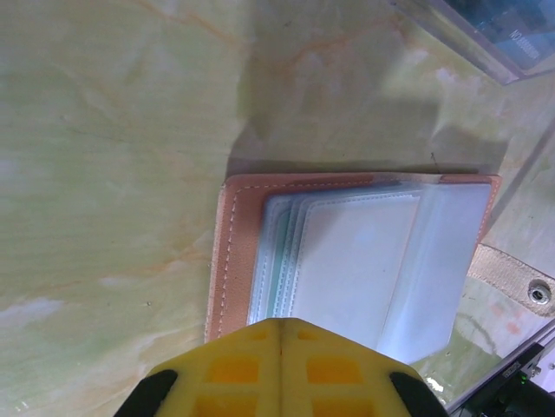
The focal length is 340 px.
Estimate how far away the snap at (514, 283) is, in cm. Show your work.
Actual size ≈ 2.0 cm
Edges: (508, 296), (525, 264)
Size in pixels = √((525 - 508)² + (296 - 264)²) = 36 px
Depth = focal length × actual size / size in pixels = 340 × 2.0 / 36 = 18.9 cm
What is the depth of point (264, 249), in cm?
9.6
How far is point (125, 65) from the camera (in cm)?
6.8
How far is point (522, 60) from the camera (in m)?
0.137
